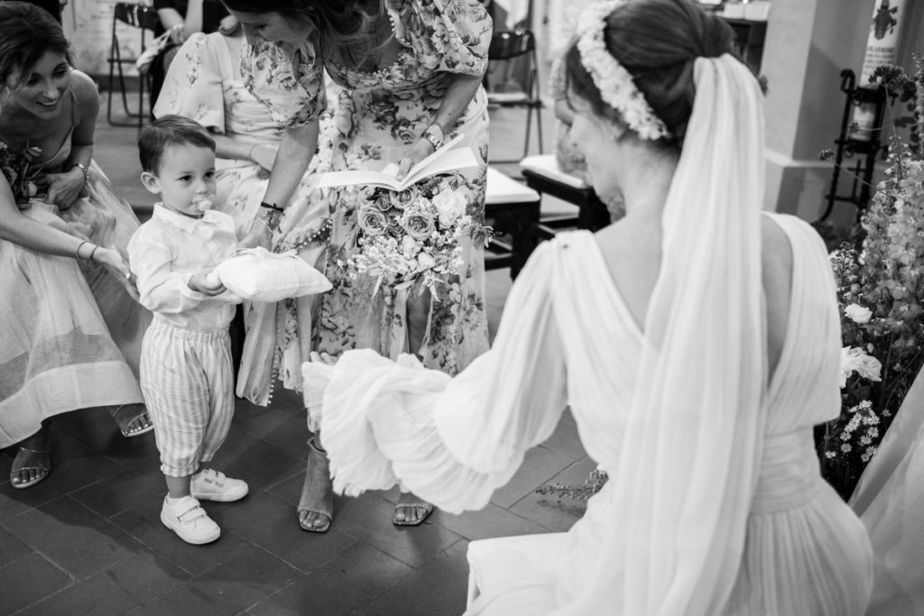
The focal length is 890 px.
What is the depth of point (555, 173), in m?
4.895
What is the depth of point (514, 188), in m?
4.426
